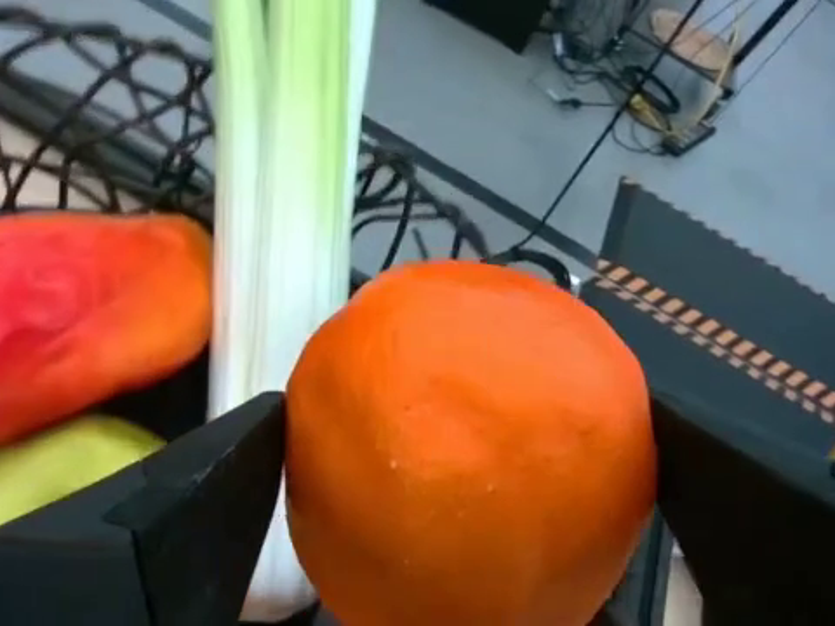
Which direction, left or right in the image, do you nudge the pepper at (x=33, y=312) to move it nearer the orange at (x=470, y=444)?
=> right
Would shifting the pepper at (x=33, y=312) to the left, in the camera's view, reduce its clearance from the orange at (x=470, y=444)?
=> no
